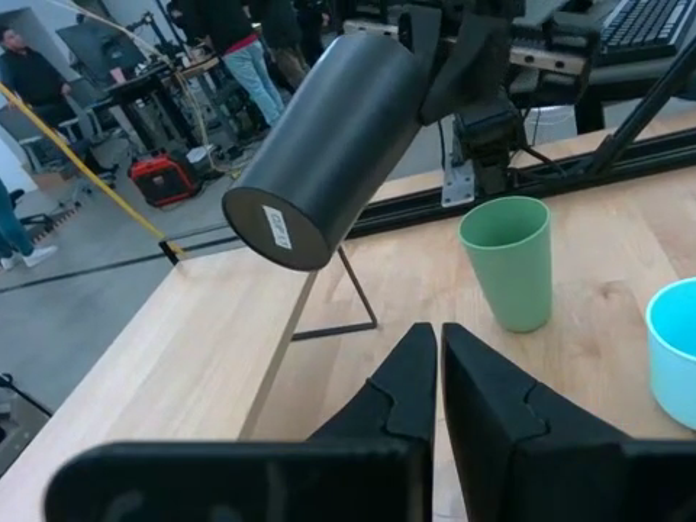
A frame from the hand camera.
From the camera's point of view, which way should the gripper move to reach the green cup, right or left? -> right
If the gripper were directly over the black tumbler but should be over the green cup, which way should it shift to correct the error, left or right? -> right
